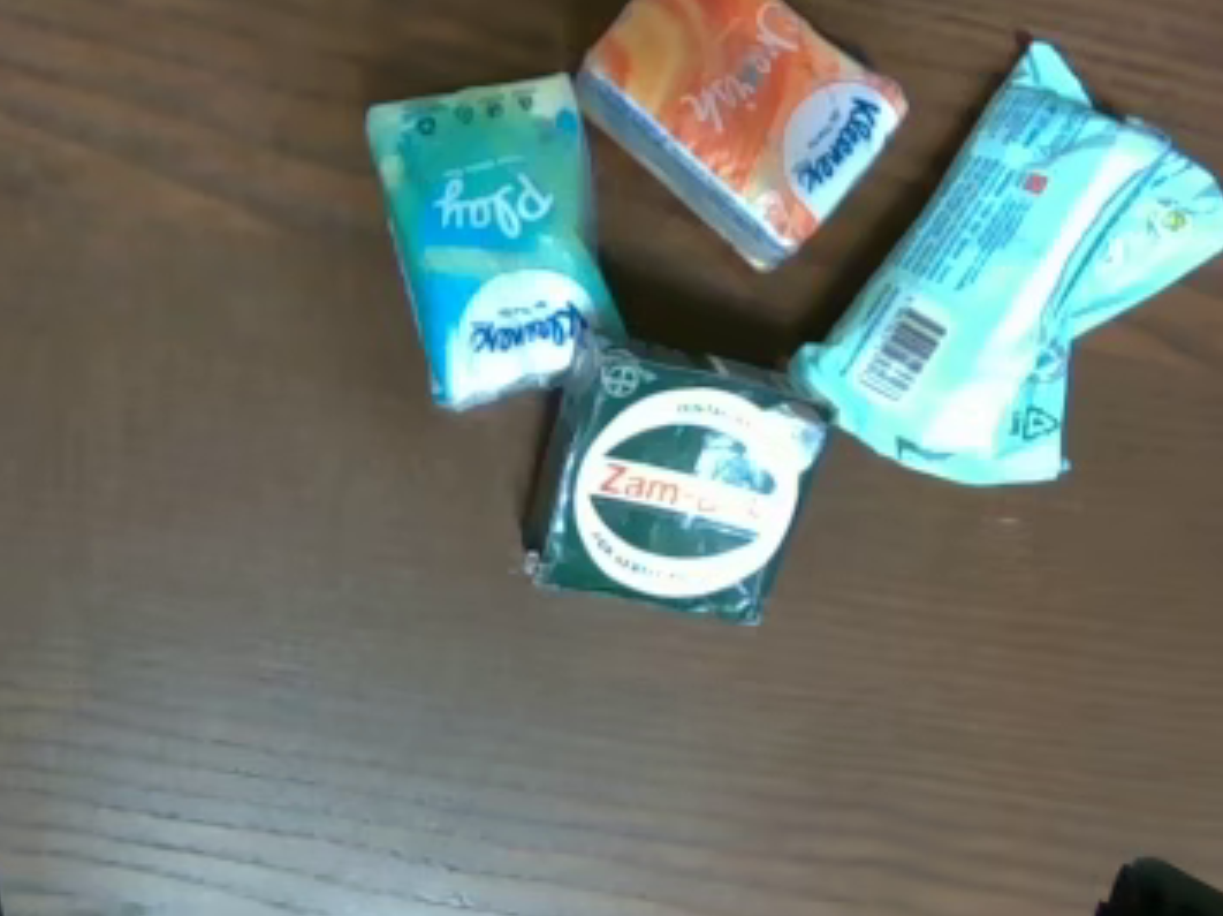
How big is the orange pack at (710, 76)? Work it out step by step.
True size ~ 7.2 cm
Edges: (629, 8), (846, 191)
Size in pixels = sqrt((846 - 629)**2 + (191 - 8)**2) = 284 px
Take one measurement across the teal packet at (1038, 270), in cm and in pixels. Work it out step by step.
True size ~ 10.7 cm
Edges: (896, 458), (1148, 125)
Size in pixels = sqrt((1148 - 896)**2 + (458 - 125)**2) = 418 px
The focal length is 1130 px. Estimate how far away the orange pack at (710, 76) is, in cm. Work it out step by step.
Distance from the camera = focal length * true size / size in pixels = 1130 * 7.2 / 284 = 28.6 cm
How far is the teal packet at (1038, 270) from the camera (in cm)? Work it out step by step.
Distance from the camera = focal length * true size / size in pixels = 1130 * 10.7 / 418 = 28.9 cm
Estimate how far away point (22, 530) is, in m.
0.292
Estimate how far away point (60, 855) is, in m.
0.294
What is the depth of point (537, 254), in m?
0.272
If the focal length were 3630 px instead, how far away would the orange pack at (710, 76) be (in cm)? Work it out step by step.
Distance from the camera = focal length * true size / size in pixels = 3630 * 7.2 / 284 = 92.0 cm
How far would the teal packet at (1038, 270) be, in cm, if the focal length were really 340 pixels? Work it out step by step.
Distance from the camera = focal length * true size / size in pixels = 340 * 10.7 / 418 = 8.7 cm
